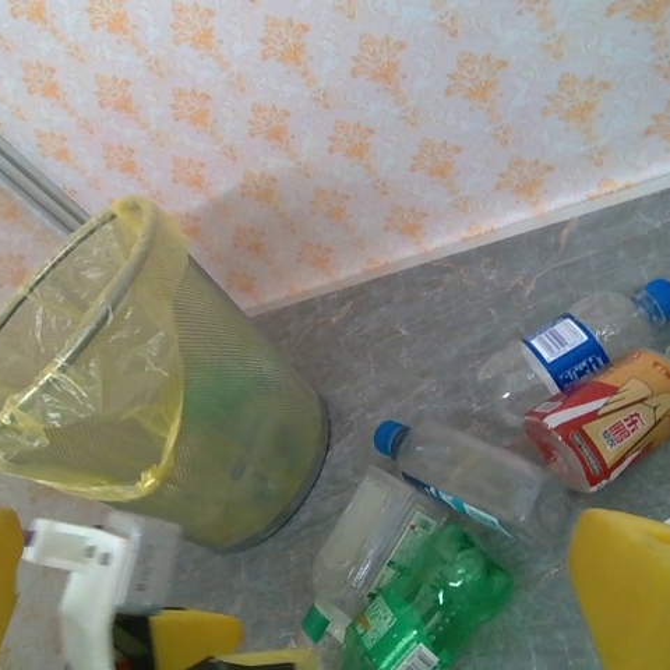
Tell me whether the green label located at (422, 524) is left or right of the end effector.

right

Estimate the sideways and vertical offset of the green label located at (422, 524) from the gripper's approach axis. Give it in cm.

right 9.2, down 23.0

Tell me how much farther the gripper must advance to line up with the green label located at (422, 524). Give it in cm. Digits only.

22.8

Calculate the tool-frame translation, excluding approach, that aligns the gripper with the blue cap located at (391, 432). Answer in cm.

right 8.2, down 21.2

